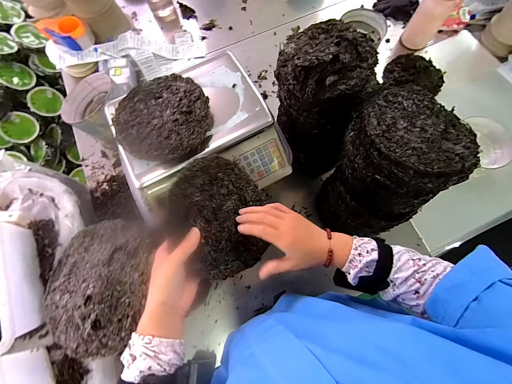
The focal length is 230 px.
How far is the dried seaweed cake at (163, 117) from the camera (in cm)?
49.4
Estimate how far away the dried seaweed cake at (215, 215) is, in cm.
38.4
